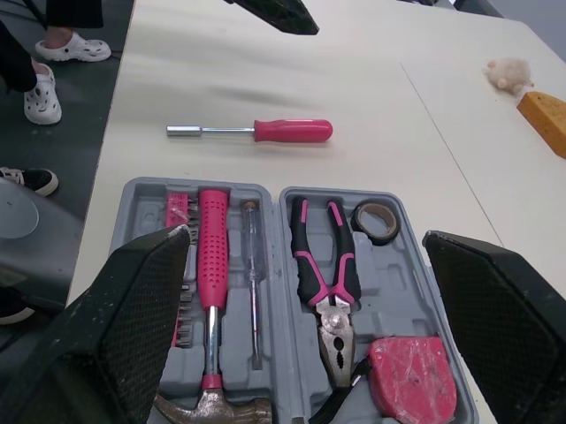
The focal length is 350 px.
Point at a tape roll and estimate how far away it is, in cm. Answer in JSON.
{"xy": [370, 207], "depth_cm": 32.2}
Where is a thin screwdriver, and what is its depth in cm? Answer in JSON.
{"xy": [284, 130], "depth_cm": 36.1}
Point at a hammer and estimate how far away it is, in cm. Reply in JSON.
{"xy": [215, 410], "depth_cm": 19.9}
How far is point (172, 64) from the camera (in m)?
0.42
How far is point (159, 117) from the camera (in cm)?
36.1
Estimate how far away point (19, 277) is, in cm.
33.2
